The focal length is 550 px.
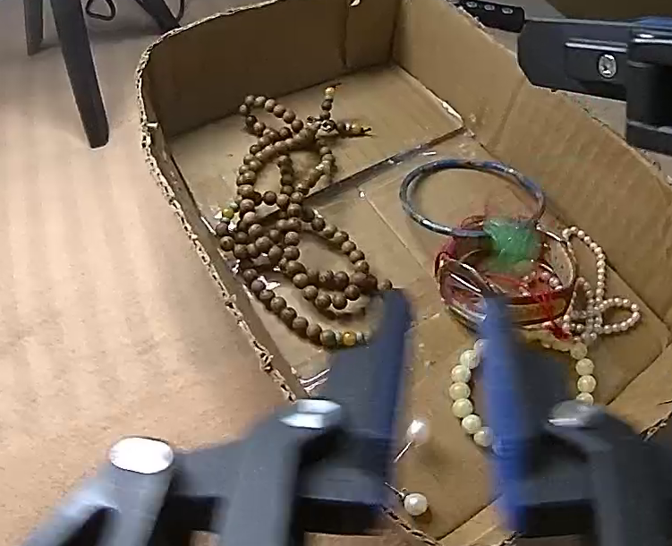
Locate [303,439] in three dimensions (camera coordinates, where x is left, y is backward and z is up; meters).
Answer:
(0.005, -0.077, -0.024)

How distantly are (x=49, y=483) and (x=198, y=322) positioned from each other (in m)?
0.10

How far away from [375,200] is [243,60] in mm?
106

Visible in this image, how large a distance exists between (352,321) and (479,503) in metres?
0.09

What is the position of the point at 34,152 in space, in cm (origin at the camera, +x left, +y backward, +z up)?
(18.7, -29.6, 6.2)

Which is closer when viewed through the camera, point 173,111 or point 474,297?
point 474,297

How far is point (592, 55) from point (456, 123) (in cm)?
18.7

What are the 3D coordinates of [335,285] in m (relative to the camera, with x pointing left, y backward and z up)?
(0.001, -0.245, -0.005)

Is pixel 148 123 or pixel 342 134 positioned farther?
pixel 342 134

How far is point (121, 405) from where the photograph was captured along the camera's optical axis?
218mm

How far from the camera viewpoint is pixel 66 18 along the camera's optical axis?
26.4 cm

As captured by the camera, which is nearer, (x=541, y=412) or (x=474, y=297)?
(x=541, y=412)

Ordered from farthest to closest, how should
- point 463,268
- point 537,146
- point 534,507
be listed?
1. point 537,146
2. point 463,268
3. point 534,507

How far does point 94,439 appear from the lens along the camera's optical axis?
8.21 inches

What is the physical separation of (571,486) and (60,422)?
0.21 meters

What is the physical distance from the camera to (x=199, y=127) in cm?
29.4

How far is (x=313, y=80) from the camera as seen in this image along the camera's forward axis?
31.6cm

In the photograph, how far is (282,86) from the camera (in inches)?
12.10

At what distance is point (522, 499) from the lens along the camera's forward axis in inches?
2.69

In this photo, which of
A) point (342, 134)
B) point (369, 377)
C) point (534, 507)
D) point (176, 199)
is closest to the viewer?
point (534, 507)

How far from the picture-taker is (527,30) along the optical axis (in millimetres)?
133

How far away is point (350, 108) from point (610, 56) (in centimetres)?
20.7

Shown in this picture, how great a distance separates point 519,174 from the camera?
27.6cm
